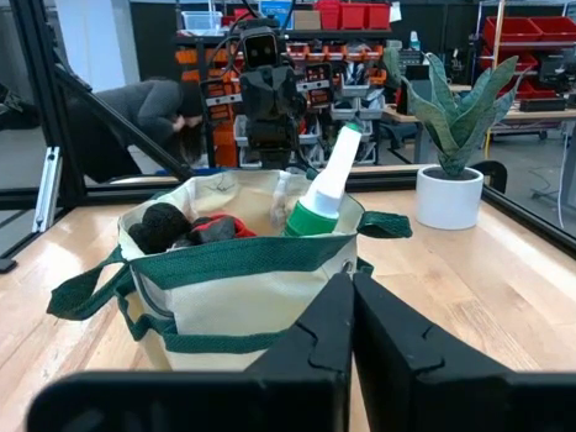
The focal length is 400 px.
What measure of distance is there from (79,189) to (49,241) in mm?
159

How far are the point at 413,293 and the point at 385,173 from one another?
1.322ft

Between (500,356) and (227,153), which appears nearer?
(500,356)

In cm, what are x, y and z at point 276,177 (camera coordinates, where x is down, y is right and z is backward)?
(-3.5, -1.0, -36.1)

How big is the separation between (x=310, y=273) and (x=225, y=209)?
16.4cm

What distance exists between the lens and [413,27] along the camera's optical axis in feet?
14.473

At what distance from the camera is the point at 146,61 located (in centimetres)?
402.6

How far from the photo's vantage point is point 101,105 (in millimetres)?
680

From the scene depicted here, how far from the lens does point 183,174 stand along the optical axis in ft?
2.389

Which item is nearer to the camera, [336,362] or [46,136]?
[336,362]

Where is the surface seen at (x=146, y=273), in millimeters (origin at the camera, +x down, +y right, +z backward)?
(31, -75, -216)

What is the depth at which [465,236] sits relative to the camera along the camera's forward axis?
553 mm

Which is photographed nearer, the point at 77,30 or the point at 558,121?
the point at 558,121

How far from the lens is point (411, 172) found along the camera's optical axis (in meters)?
0.789

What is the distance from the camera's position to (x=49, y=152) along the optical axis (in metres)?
0.690

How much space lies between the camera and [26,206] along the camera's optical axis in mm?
739

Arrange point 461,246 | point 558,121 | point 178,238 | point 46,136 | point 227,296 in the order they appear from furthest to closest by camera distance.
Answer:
point 558,121, point 46,136, point 461,246, point 178,238, point 227,296

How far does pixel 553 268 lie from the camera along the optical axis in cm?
45.7

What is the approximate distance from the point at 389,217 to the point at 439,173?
0.398m

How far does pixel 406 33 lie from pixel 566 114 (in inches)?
104.01

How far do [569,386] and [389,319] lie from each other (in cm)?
4.3

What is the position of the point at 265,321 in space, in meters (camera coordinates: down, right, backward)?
(0.059, -0.012, -0.224)

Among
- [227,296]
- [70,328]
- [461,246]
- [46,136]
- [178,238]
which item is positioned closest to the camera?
[227,296]
